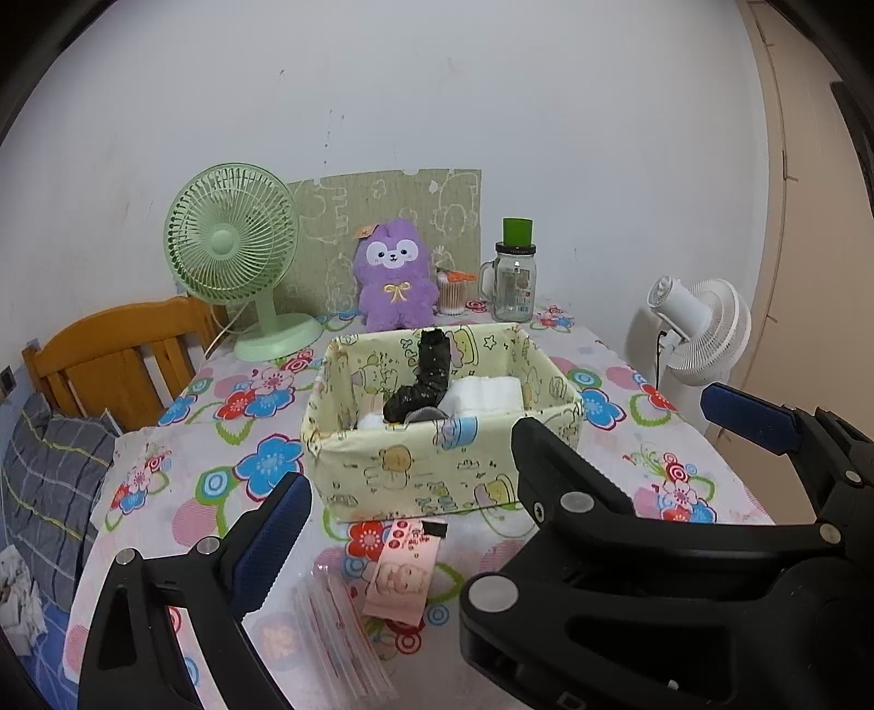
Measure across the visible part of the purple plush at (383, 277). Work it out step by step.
True span ≈ 12.0 cm
Edge pixels: (359, 281), (428, 270)
Span in pixels = √((428 − 359)² + (281 − 270)²) = 70 px
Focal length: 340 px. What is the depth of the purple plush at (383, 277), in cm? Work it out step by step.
Distance = focal length × true span / span in pixels = 340 × 12.0 / 70 = 58.3 cm
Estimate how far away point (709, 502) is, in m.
0.232
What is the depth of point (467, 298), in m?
0.679
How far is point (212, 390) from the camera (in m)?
0.423
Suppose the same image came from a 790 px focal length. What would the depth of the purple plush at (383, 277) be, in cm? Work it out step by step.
Distance = focal length × true span / span in pixels = 790 × 12.0 / 70 = 135.4 cm
